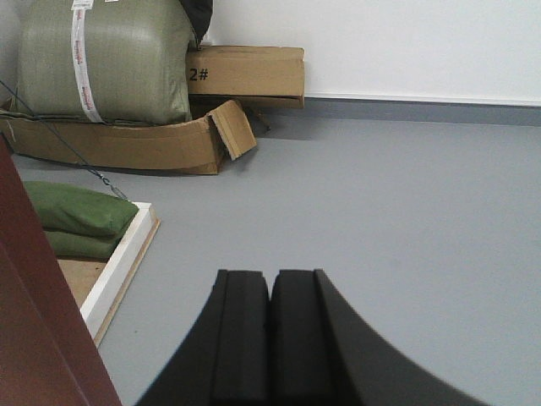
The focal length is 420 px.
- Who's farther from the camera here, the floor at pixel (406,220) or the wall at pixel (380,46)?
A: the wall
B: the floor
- A: the wall
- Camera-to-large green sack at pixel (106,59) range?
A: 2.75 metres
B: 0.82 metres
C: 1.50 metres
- C: 1.50 metres
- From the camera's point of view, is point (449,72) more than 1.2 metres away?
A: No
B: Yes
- B: Yes
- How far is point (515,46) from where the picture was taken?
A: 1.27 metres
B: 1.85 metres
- B: 1.85 metres
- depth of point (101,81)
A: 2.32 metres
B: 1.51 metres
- B: 1.51 metres
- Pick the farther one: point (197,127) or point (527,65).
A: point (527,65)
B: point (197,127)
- A: point (527,65)
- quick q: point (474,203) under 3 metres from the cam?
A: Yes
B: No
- A: Yes
